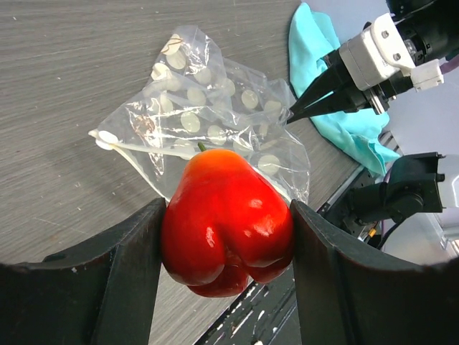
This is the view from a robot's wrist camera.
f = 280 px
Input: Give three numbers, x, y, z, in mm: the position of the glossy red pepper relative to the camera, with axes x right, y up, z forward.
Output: -1, -23, 112
